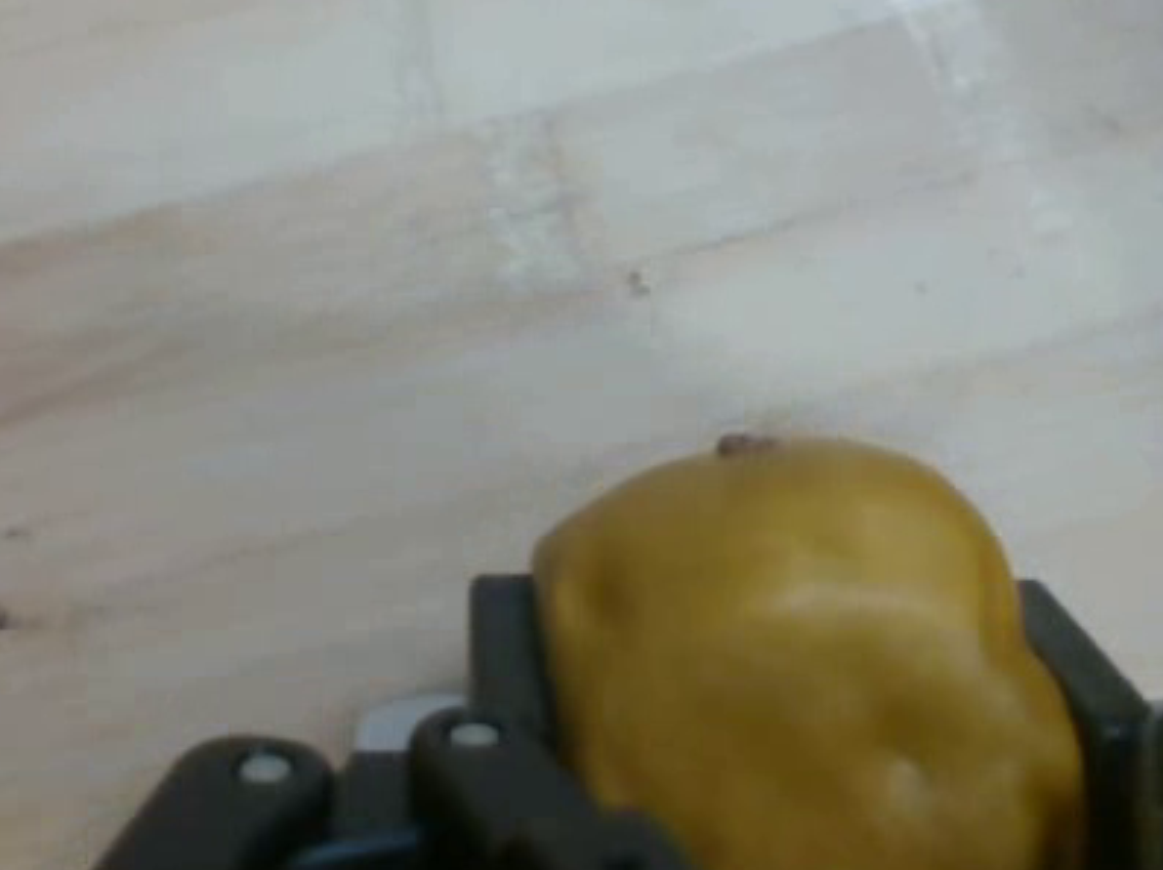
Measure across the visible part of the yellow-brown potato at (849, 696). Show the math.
Actual size ≈ 4.2 cm
Opposite edges: (563, 742), (1044, 666)
Size in the image = √((1044 − 563)² + (742 − 666)²) = 487 px
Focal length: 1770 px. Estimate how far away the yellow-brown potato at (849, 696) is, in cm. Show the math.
Depth = focal length × actual size ÷ size in the image = 1770 × 4.2 ÷ 487 = 15.3 cm
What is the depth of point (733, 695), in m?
0.149
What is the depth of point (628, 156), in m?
0.241
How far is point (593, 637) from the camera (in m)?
0.160
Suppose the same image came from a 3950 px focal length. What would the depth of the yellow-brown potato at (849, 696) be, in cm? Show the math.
Depth = focal length × actual size ÷ size in the image = 3950 × 4.2 ÷ 487 = 34.1 cm
